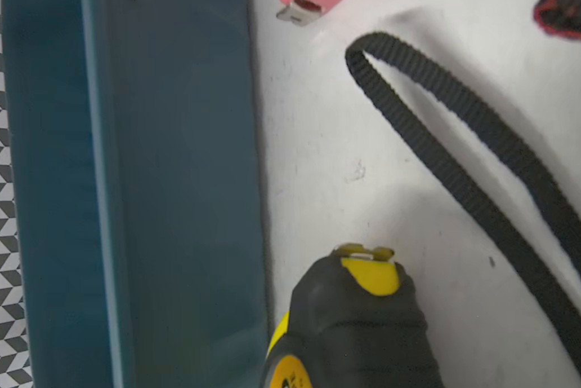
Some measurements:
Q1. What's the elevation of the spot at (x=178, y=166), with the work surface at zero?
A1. ~0.042 metres.

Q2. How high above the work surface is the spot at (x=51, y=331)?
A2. ~0.055 metres.

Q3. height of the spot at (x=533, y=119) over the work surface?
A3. ~0.000 metres.

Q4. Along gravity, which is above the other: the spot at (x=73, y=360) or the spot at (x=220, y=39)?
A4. The spot at (x=73, y=360).

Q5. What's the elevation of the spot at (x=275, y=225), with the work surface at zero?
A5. ~0.000 metres.

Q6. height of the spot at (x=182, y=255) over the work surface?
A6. ~0.043 metres.

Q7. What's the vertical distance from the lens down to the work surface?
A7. ~0.098 metres.

